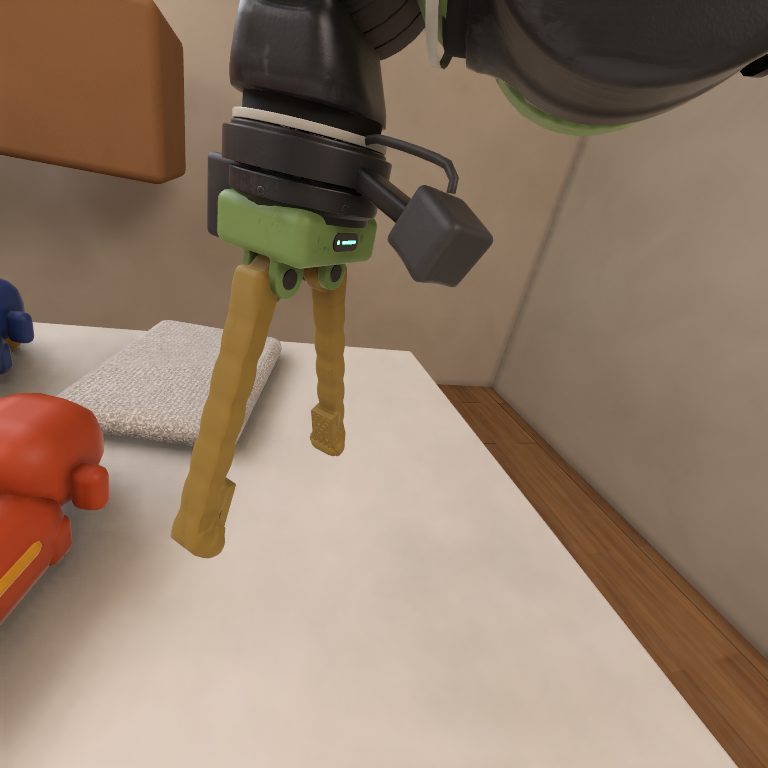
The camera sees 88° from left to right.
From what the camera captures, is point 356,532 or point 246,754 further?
point 356,532

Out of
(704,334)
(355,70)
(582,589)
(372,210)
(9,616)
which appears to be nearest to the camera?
(355,70)

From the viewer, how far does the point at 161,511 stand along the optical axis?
1.054 ft

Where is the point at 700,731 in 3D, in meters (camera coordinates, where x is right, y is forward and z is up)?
(0.205, 0.257, -0.225)

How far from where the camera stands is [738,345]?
1.252 meters

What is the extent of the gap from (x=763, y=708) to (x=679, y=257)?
1361 mm

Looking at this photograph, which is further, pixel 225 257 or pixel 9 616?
pixel 225 257

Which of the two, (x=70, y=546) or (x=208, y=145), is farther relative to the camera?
(x=208, y=145)

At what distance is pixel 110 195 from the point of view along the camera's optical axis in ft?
4.876

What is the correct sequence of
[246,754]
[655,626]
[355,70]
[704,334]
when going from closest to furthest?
1. [355,70]
2. [246,754]
3. [655,626]
4. [704,334]

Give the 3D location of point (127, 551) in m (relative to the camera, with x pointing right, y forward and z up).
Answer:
(-0.185, 0.286, -0.121)

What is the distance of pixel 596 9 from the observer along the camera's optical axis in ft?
0.313

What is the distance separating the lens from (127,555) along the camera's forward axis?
0.928 feet

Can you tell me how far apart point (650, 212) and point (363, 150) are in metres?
1.839

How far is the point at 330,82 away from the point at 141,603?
306 mm

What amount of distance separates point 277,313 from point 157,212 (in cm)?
60.6

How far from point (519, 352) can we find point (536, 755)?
7.087 ft

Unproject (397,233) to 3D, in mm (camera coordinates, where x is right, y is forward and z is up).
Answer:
(5, 138, 52)

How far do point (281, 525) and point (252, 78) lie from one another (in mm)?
302

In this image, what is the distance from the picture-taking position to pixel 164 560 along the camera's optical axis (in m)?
0.285

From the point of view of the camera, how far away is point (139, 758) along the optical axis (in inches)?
7.62

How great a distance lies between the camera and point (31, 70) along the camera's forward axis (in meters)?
0.869

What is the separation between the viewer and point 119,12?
863 mm
